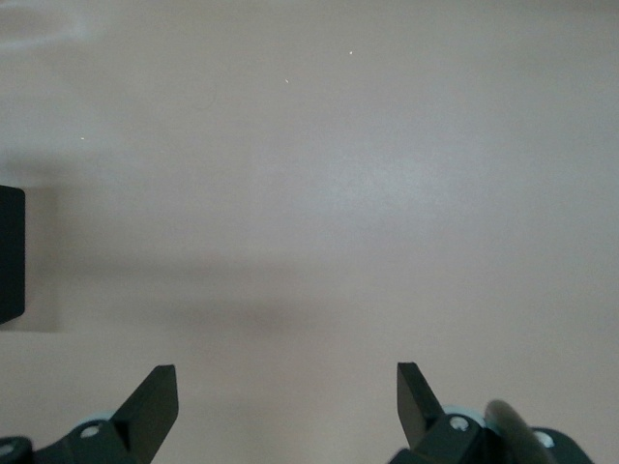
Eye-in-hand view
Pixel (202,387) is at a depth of 65.3 cm.
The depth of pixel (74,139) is 63.8 cm.
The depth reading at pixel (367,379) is 64.2 cm.
